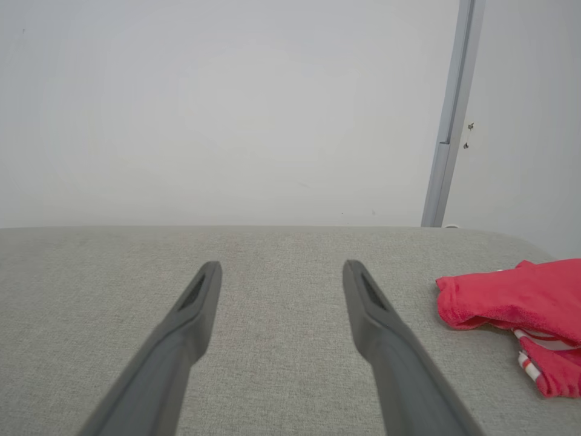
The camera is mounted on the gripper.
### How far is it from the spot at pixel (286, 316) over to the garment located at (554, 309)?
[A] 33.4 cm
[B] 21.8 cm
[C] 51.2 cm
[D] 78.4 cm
B

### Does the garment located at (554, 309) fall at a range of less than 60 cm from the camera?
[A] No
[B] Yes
B

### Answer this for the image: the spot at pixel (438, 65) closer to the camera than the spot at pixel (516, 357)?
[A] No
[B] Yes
A

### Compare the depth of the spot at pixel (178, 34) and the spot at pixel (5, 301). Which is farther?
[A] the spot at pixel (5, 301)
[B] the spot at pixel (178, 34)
B

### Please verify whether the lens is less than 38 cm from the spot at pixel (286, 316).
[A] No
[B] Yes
B

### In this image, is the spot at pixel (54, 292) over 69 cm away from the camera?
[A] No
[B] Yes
A

